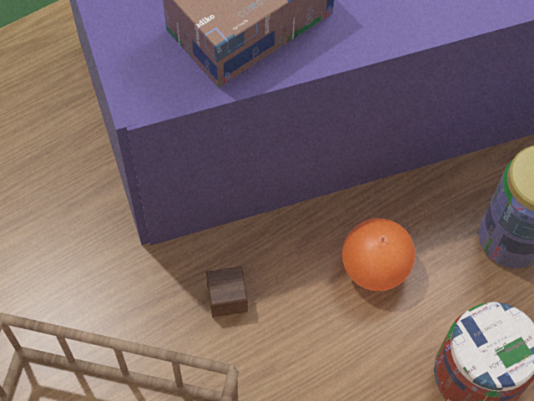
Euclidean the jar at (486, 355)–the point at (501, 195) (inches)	6.1
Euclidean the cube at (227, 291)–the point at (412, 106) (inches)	10.0
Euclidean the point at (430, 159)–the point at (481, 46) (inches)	8.1
